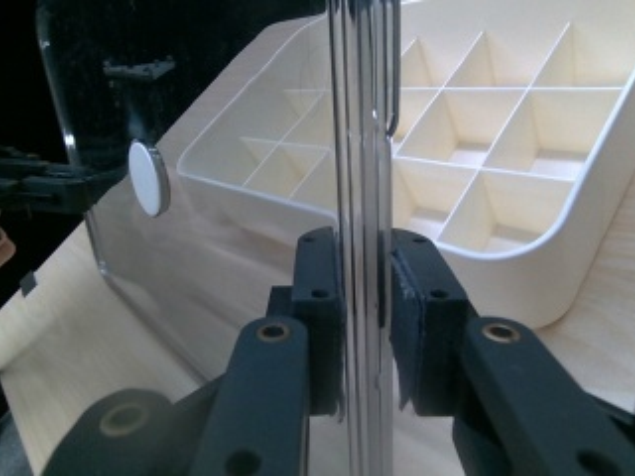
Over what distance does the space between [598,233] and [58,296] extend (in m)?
0.52

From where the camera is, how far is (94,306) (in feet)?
1.44

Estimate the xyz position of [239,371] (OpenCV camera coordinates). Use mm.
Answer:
(-11, 19, 62)

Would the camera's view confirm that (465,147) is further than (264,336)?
Yes

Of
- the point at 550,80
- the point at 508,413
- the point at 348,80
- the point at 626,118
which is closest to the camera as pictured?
the point at 508,413

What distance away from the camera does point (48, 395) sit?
15.07 inches

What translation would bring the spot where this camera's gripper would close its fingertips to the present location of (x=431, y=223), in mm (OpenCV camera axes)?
(63, -16, 165)

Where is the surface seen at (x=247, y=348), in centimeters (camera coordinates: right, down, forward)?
(-1.1, 1.7, 6.7)

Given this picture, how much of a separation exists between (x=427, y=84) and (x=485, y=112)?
0.09 meters

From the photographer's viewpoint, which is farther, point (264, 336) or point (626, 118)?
point (626, 118)

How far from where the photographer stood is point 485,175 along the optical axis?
0.735 ft

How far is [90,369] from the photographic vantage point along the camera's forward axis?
0.37 meters

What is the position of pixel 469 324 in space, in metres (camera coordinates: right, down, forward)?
(0.026, 0.015, 0.074)

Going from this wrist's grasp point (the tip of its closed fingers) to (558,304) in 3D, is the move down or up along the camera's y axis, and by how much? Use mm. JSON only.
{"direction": "down", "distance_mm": 24}

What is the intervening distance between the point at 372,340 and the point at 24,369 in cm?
47.0

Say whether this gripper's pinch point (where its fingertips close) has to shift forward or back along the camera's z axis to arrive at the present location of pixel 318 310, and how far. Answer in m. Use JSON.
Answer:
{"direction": "back", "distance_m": 0.035}

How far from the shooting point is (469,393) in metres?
0.07

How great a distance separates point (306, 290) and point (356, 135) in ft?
0.10

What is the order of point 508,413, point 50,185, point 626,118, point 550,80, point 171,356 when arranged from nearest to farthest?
point 508,413 → point 626,118 → point 550,80 → point 50,185 → point 171,356

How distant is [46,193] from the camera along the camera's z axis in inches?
11.62

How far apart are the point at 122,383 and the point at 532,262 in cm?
31.5

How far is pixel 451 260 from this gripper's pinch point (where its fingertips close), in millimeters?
77

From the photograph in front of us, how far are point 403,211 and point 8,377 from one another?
0.43 metres

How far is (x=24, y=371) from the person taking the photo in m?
0.43

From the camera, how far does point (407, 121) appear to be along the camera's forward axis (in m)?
0.32

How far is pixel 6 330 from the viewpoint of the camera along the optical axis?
50.5cm

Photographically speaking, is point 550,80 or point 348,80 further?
point 550,80
